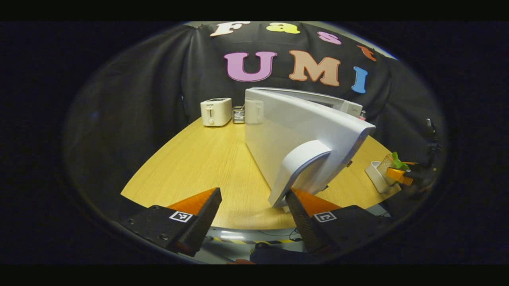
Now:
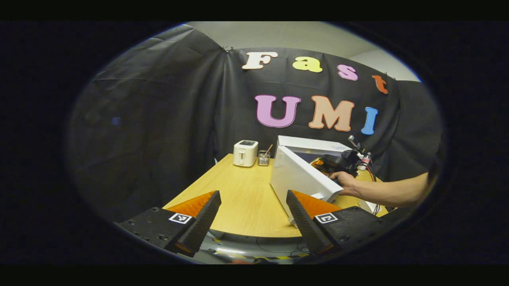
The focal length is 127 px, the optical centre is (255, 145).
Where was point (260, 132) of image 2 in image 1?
[233, 88]
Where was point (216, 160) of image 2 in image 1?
[187, 125]
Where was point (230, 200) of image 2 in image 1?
[198, 167]
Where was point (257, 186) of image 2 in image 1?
[229, 148]
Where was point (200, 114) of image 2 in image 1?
[164, 79]
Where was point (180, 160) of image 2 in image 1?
[145, 132]
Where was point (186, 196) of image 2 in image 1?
[147, 170]
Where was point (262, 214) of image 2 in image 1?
[234, 183]
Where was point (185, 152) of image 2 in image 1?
[150, 122]
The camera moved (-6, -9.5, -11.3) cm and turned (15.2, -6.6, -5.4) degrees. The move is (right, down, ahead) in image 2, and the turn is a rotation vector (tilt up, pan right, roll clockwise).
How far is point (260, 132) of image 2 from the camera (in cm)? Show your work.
In image 1: (233, 88)
Lens distortion: too large to triangulate
Depth: about 93.3 cm
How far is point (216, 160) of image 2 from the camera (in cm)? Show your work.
In image 1: (187, 125)
Lens distortion: too large to triangulate
Depth: about 101.8 cm
